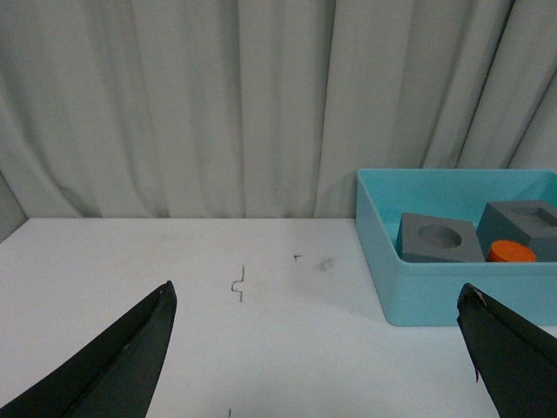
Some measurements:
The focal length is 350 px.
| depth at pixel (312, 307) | 43.9 centimeters |
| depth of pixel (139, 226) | 59.8 centimeters |
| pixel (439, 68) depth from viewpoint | 47.4 centimeters |
